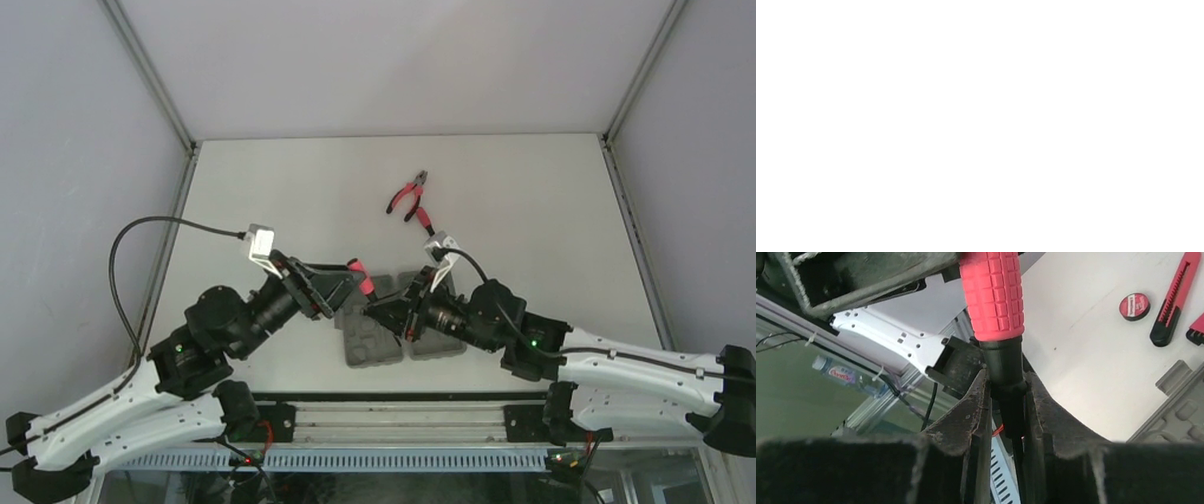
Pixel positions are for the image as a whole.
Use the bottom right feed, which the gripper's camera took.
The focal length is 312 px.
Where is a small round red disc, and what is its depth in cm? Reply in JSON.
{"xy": [1134, 306], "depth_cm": 45.4}
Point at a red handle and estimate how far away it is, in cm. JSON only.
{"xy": [990, 270], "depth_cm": 10.7}
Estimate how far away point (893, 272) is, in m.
0.117
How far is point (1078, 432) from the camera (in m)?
0.079
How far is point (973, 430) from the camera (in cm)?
8.1
